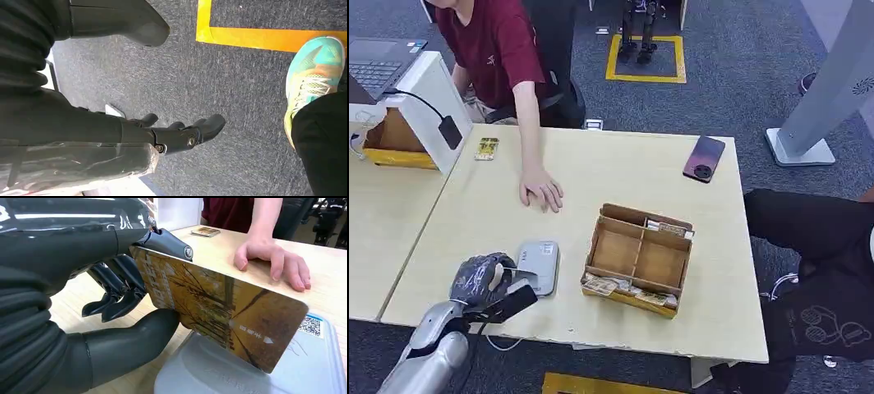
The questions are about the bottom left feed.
> Depth order question: does the point at (273, 251) come after the point at (257, 241) going away from the camera? (yes/no)
No
> Depth order question: does the point at (256, 226) come after the point at (288, 237) going away from the camera? (yes/no)
No
> Depth order question: does the point at (256, 225) come after the point at (239, 260) going away from the camera? (yes/no)
Yes
> How far does the camera sit from the point at (176, 209)? Reply in plain English.
476 mm or so.
> Distance between the point at (273, 251) and the point at (176, 209) please
Reply in plain English.
~304 mm
> Estimate the distance that separates the point at (256, 226) and the point at (256, 225). Reply in plain English.
roughly 6 mm
> What's the distance between the point at (239, 260) and the point at (288, 237)? Reply in plain English.
Somewhere around 556 mm.
